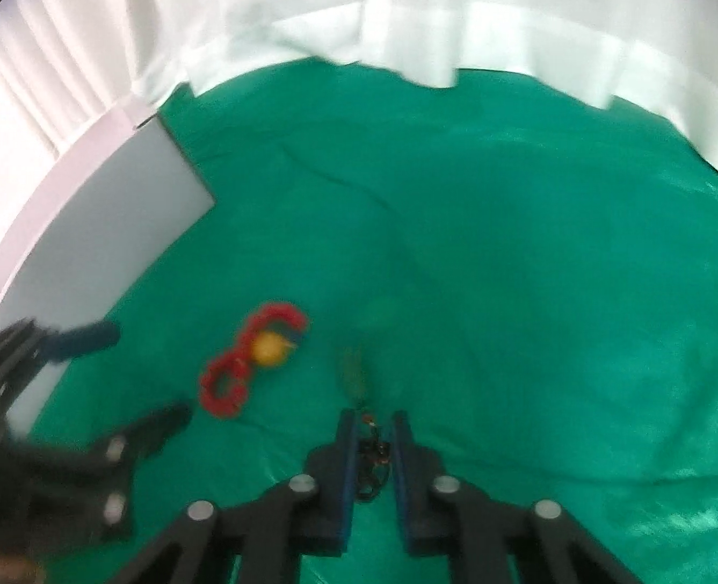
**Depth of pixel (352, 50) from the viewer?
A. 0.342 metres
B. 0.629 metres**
A

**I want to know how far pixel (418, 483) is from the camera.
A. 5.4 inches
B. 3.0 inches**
B

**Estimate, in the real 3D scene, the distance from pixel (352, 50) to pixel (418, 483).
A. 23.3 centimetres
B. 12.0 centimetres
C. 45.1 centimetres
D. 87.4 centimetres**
C

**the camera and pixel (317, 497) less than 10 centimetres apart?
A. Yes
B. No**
A

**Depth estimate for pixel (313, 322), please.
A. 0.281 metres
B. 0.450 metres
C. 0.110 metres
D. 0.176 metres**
D

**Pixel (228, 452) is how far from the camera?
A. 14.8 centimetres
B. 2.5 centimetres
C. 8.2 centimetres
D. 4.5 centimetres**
A

